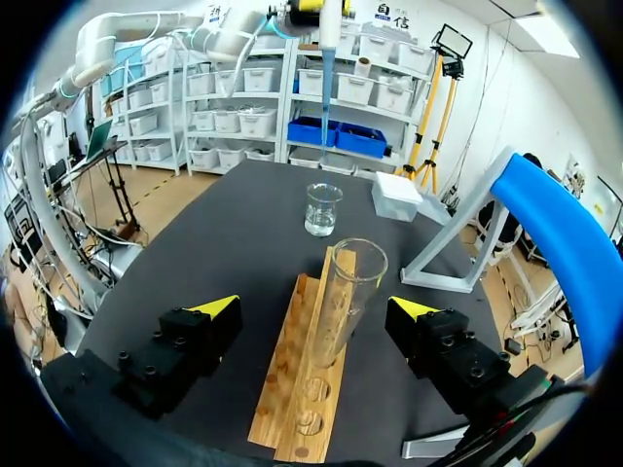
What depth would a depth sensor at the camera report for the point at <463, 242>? 1.8 meters
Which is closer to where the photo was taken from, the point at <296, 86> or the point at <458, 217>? the point at <458, 217>
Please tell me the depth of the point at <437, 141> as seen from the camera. 1.5 meters
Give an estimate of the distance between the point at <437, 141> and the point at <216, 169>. 2.3 meters
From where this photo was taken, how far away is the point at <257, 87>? 1.5 meters
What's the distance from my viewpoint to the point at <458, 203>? 2.2 meters
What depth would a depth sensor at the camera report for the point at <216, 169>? 2.0 meters
